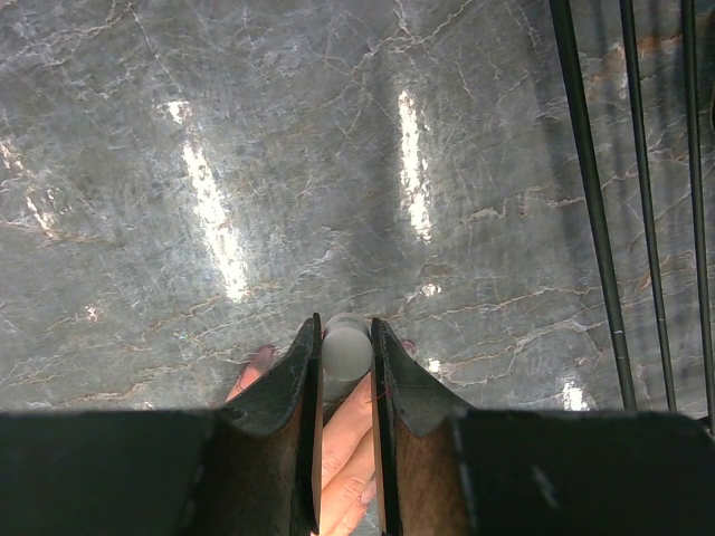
Depth estimate for the point at <72, 366>, please. [cm]
Answer:
Seen from the camera, the point at <72, 366> lies at a depth of 19.2 centimetres.
What's the 3D distance the point at <456, 105> to the point at <479, 222>? [cm]
Answer:
As the crow flies, the point at <456, 105> to the point at <479, 222> is 4.4 centimetres.
Depth of the point at <320, 290> from the viewer? [cm]
Answer:
The camera sees the point at <320, 290> at a depth of 17.6 centimetres.
Check if the point at <112, 309> is closer to camera than the point at <456, 105>.
Answer:
No.
In this picture, how far from the camera is the point at <502, 141>? [cm]
Answer:
Looking through the camera, the point at <502, 141> is about 15.1 centimetres away.
